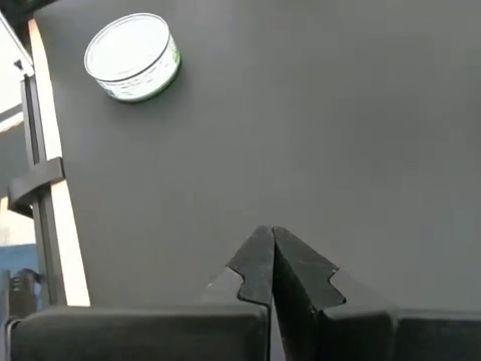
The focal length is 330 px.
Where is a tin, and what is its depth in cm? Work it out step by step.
Location: (132, 56)
Edges: (103, 88), (166, 25)
Span in the image = √((166 − 103)² + (88 − 25)²) = 89 px
Physical span ≈ 8.2 cm
Depth = focal length × physical span ÷ span in the image = 330 × 8.2 ÷ 89 = 30.4 cm
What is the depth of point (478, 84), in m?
0.242
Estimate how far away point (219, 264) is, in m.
0.227
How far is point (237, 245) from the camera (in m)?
0.230
